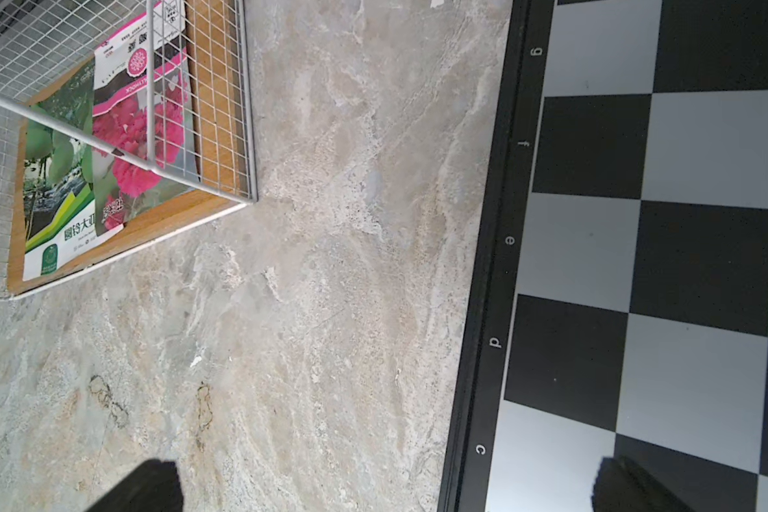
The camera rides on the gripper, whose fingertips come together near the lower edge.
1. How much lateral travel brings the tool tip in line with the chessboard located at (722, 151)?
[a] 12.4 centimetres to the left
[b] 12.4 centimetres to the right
[b]
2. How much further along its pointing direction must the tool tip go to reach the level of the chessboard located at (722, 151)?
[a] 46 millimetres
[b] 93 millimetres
[b]
